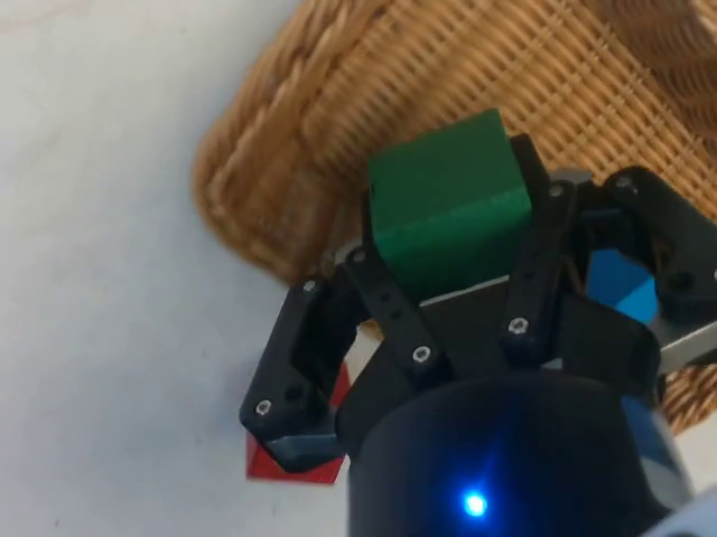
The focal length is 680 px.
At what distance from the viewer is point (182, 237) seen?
334 millimetres

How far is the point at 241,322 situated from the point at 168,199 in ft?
0.272

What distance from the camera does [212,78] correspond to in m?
0.289

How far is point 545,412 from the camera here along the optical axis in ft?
0.367

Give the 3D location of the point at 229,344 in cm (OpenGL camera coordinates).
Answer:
(-7.3, -3.5, -37.8)

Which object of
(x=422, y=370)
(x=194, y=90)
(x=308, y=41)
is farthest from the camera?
(x=194, y=90)

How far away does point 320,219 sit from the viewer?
30.6 centimetres

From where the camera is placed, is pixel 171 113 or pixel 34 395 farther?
pixel 34 395

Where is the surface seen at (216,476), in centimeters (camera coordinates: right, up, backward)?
(-9.2, -12.5, -43.9)

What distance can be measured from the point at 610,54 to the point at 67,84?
22.9cm

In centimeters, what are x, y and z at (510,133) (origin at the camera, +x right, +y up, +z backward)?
(6.7, 6.6, -30.7)

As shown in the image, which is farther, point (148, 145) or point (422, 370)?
point (148, 145)

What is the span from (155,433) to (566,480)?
35.0 cm

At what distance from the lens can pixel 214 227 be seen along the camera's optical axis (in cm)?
25.9

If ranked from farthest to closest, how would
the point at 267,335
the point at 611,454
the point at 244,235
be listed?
the point at 267,335
the point at 244,235
the point at 611,454

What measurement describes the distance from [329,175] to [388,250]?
12.9cm

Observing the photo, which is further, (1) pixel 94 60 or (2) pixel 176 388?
(2) pixel 176 388

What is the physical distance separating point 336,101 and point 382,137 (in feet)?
0.086

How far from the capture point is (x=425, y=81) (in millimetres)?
288

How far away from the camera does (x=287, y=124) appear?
272 mm

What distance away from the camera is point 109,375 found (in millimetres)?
379

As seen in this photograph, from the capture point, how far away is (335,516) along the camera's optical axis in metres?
0.478

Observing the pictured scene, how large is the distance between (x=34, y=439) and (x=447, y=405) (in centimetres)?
35.5
